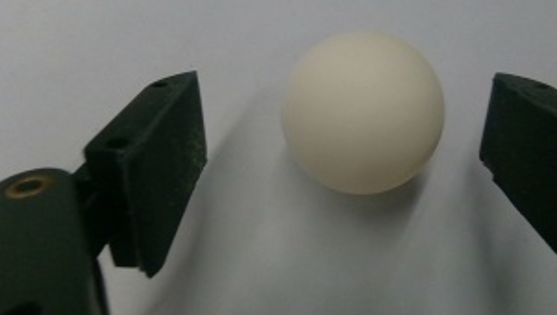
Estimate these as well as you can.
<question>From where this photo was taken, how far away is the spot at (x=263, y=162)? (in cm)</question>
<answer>11.5 cm</answer>
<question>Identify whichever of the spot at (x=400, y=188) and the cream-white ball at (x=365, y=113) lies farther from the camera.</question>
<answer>the spot at (x=400, y=188)</answer>
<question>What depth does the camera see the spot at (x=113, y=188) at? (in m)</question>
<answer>0.070 m</answer>
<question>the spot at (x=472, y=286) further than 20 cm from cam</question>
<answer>no</answer>
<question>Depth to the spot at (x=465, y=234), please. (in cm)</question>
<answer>10.7 cm</answer>
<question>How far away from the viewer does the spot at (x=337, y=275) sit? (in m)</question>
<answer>0.103 m</answer>
